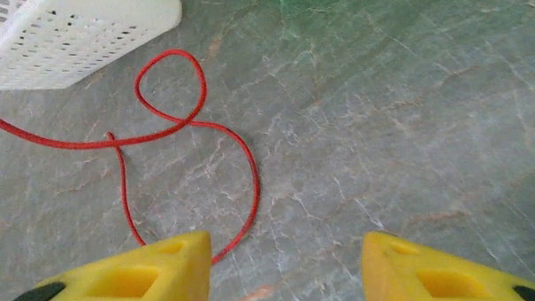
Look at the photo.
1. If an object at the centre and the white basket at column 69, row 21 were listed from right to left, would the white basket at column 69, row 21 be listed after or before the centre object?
after
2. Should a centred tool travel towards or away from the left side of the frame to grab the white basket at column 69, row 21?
towards
